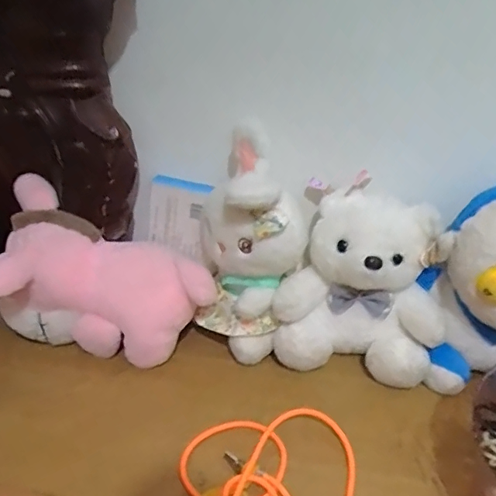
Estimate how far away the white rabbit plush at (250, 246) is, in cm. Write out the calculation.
Edge pixels: (237, 128), (250, 364)
Actual size ≈ 26.7 cm
Apparent size = √((250 − 237)² + (364 − 128)²) = 236 px
Focal length ≈ 490 px
Distance from the camera = focal length × actual size / apparent size = 490 × 26.7 / 236 = 55.4 cm
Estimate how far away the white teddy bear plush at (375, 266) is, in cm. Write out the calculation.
Edge pixels: (377, 196), (377, 381)
Actual size ≈ 20.9 cm
Apparent size = 381 − 196 = 185 px
Distance from the camera = focal length × actual size / apparent size = 490 × 20.9 / 185 = 55.4 cm
